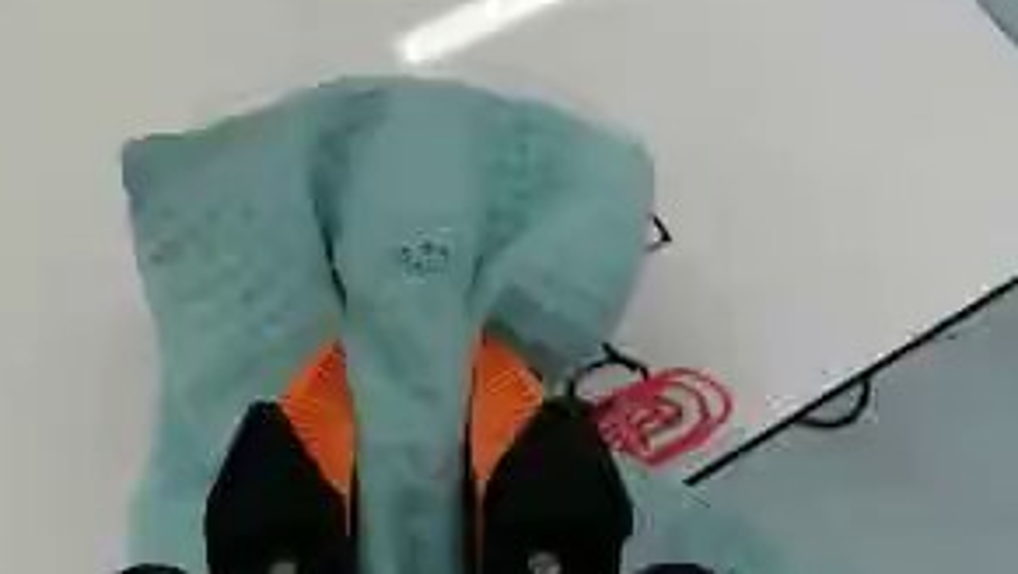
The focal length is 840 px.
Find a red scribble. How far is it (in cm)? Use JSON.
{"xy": [662, 414], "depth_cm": 25.9}
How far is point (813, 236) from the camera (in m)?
0.274
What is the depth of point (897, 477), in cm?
100.0
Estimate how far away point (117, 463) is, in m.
0.254
